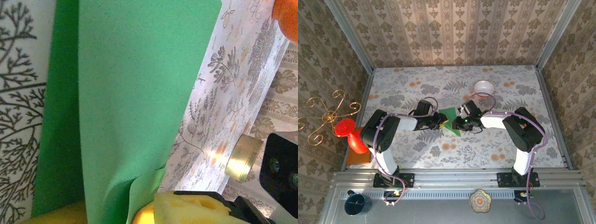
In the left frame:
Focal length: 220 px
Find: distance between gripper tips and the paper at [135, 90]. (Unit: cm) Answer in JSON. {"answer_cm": 4.8}
